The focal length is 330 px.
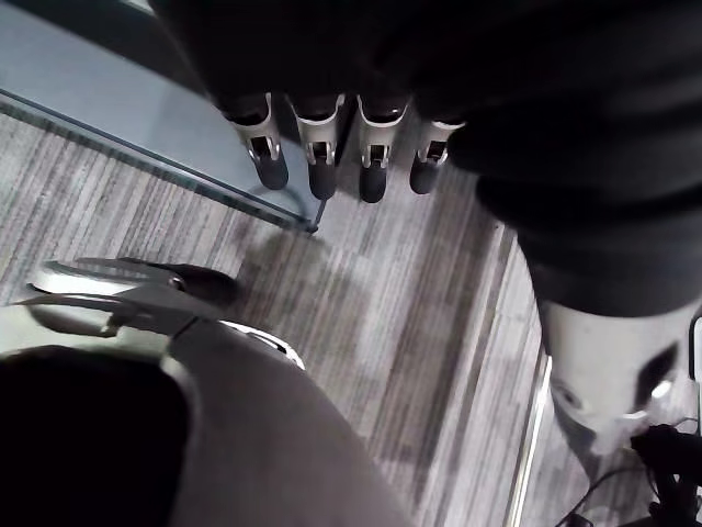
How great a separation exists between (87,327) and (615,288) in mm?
164

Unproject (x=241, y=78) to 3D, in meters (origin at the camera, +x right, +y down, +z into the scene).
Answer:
(-0.027, -0.045, 0.077)

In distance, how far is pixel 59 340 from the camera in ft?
0.380

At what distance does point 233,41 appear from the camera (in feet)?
0.221

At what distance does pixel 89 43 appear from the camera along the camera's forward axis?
1.261 feet

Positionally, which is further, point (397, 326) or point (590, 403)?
point (397, 326)

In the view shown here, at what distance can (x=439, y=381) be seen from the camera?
717mm

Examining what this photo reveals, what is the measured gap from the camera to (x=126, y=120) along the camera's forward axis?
0.398 meters

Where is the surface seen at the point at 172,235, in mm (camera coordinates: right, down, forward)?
(-304, -61, 542)

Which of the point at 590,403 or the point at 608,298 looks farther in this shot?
the point at 590,403

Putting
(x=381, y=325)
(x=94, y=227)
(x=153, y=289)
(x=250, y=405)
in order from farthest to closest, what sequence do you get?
(x=381, y=325), (x=94, y=227), (x=153, y=289), (x=250, y=405)

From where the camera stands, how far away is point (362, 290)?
0.659 meters

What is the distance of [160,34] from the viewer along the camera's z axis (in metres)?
0.410

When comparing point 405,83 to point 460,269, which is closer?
point 405,83

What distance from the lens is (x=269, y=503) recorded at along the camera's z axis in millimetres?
77

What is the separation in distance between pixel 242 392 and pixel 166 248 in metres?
0.522

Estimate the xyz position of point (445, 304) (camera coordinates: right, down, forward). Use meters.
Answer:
(0.184, 0.068, 0.726)

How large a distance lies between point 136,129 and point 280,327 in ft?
1.174

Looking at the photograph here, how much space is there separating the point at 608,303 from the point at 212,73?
106 millimetres

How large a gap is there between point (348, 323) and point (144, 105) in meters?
0.452

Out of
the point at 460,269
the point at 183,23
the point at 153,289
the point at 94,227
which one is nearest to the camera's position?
the point at 183,23

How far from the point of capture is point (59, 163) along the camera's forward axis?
49.1cm

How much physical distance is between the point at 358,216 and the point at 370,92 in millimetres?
582
